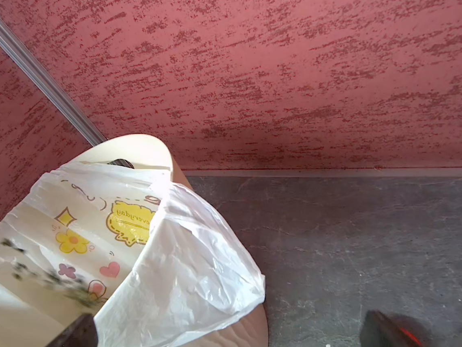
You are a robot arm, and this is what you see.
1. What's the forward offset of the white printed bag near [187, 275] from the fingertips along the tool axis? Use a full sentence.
Counting only the direction the gripper points, the white printed bag near [187, 275] is ahead of the jaw tips by 8.2 cm.
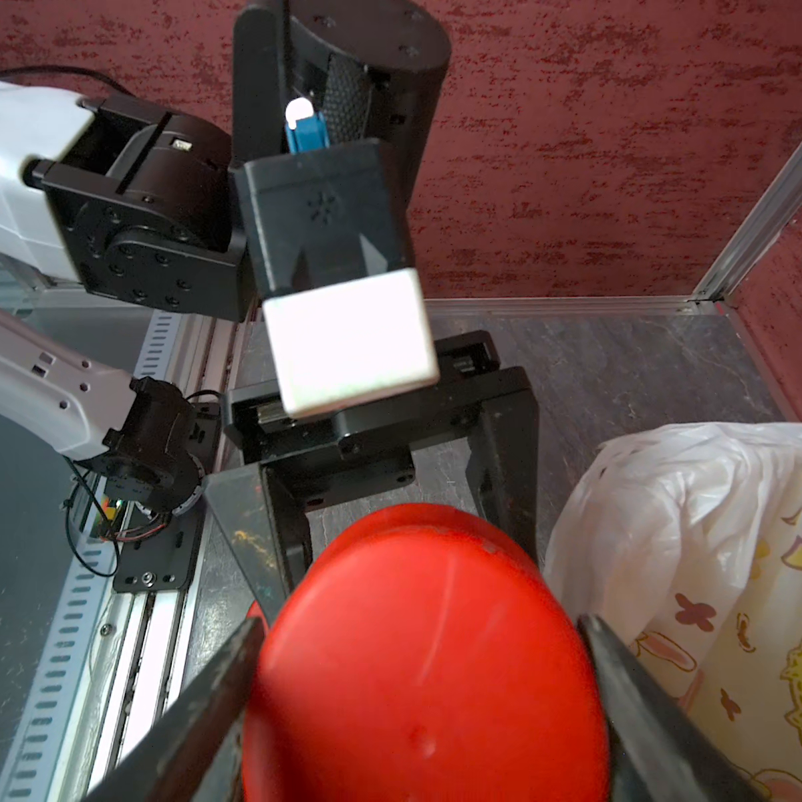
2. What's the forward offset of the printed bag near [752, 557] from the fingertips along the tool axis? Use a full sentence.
Counting only the direction the gripper points, the printed bag near [752, 557] is ahead of the jaw tips by 9.8 cm.
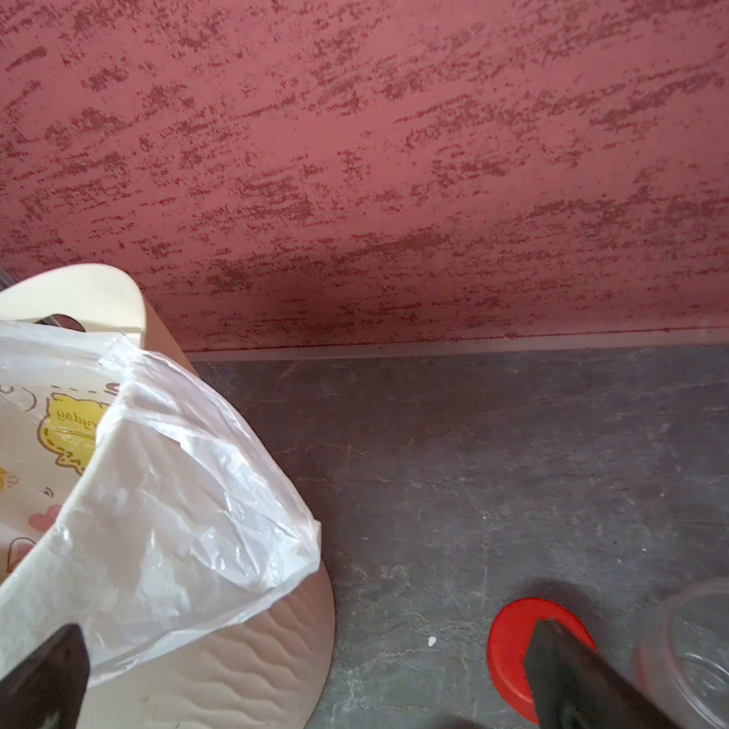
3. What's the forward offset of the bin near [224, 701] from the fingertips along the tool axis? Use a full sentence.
Counting only the direction the gripper points, the bin near [224, 701] is ahead of the jaw tips by 9.0 cm.
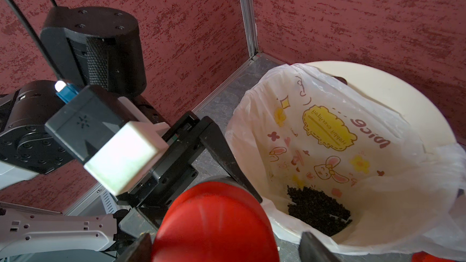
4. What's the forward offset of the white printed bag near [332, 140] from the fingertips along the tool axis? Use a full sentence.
Counting only the direction the gripper points, the white printed bag near [332, 140] is ahead of the jaw tips by 25.9 cm.
